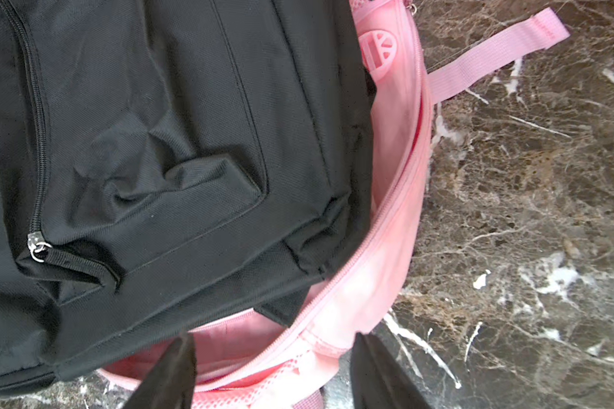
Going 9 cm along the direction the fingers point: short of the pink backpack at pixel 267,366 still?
Nope.
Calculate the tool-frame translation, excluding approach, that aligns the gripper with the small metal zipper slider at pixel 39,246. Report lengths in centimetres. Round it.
Left: 15 cm, then down: 5 cm.
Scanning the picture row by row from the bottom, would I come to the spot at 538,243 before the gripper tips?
Nope.
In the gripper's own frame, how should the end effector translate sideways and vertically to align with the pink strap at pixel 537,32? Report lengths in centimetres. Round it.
Right: 20 cm, then up: 6 cm.
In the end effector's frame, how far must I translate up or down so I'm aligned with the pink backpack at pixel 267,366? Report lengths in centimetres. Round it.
Down: 10 cm.
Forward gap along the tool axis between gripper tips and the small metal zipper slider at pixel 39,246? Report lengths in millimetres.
103 mm.
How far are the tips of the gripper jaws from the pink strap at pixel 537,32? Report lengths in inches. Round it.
12 in.
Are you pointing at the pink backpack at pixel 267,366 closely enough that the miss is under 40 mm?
Nope.
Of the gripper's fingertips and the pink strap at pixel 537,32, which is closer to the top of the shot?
The pink strap at pixel 537,32.
